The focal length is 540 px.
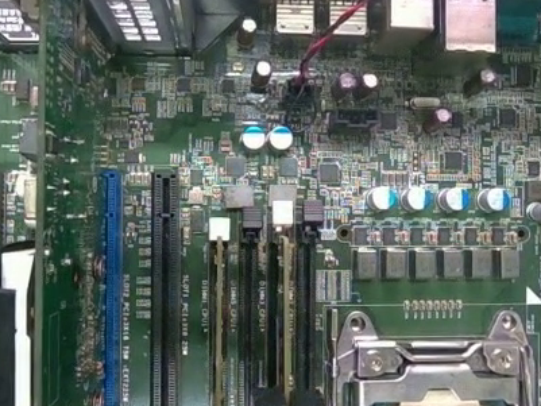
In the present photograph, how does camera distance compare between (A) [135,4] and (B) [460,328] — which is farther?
(B) [460,328]

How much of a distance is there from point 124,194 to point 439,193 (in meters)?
0.112

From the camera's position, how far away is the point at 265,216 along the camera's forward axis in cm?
18.7

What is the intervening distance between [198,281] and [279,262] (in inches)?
1.15

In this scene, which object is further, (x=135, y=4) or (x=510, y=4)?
(x=510, y=4)

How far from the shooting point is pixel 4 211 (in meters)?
0.181

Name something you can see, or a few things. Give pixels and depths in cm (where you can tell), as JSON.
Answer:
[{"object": "red wire", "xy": [343, 19]}, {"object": "metal processor socket", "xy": [437, 382], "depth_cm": 18.7}]

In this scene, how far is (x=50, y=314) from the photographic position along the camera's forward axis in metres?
0.120

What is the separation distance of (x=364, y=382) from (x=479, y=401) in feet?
0.140

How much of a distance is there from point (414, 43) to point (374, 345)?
0.105 metres

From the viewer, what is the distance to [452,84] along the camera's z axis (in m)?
0.199

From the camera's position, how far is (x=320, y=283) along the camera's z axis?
191 mm

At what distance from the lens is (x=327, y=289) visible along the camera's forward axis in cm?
19.1

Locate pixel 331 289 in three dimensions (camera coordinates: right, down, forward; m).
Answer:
(0.021, 0.031, 0.191)

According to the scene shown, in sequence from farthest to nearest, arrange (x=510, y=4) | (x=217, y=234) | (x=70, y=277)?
1. (x=510, y=4)
2. (x=217, y=234)
3. (x=70, y=277)

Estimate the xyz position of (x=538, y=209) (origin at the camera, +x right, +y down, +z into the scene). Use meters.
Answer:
(0.096, 0.002, 0.194)

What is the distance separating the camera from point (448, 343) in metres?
0.190

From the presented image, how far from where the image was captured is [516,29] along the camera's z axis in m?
0.197
